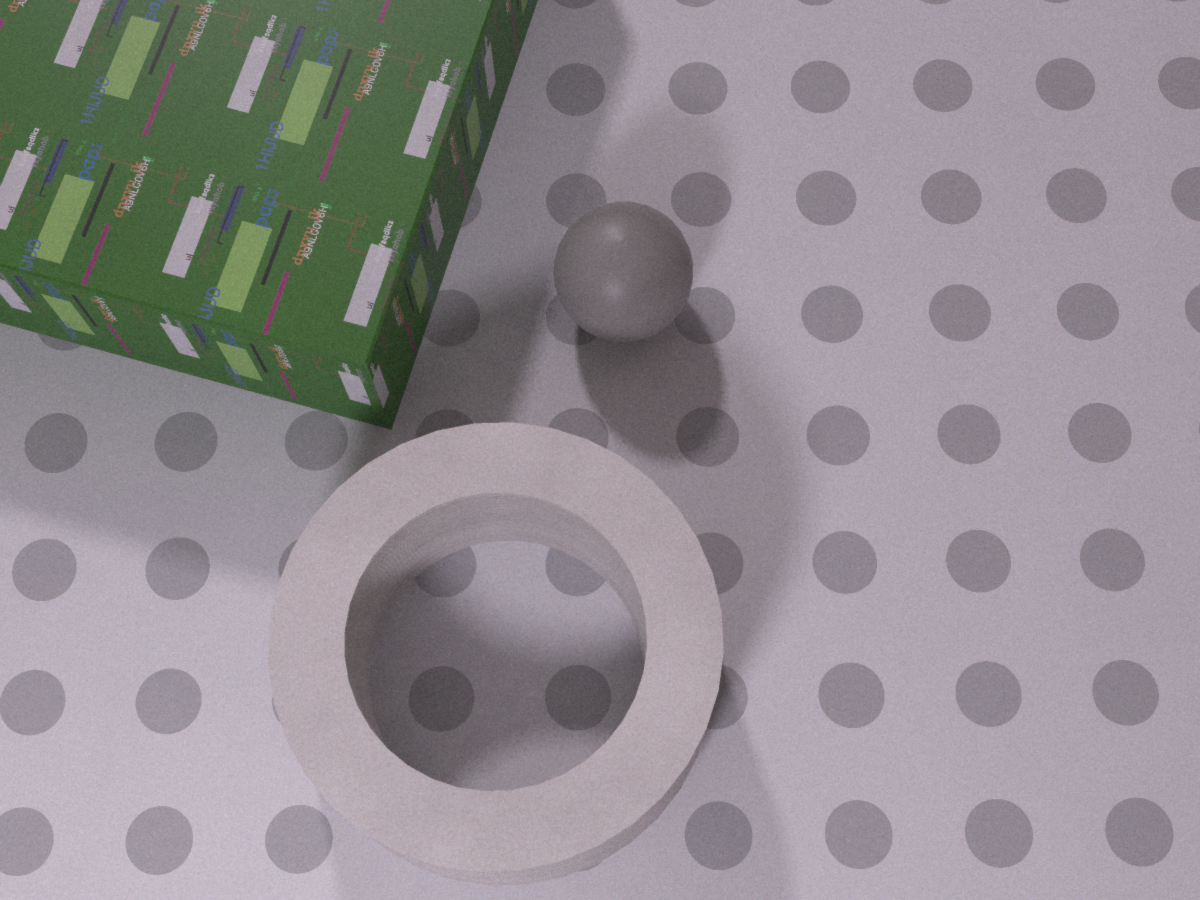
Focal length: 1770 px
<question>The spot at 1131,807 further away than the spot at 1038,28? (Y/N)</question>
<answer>N</answer>
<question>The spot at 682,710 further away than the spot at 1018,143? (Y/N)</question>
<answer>N</answer>
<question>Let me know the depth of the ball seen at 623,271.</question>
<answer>approximately 48.5 centimeters</answer>
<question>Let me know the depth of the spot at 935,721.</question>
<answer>approximately 48.5 centimeters</answer>
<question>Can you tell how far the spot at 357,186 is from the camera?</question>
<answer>approximately 47.6 centimeters</answer>
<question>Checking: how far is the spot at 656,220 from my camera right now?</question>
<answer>approximately 49.3 centimeters</answer>
